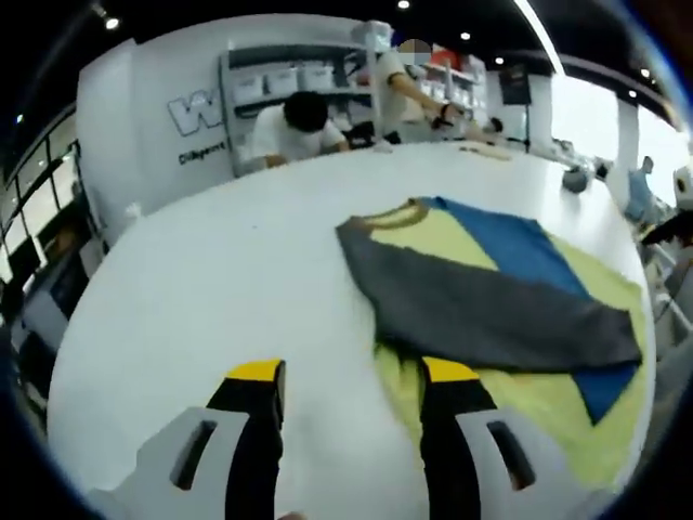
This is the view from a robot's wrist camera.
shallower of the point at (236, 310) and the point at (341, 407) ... the point at (341, 407)
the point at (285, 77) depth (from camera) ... 1605 millimeters
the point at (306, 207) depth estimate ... 426 millimeters
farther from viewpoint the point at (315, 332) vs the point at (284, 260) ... the point at (284, 260)
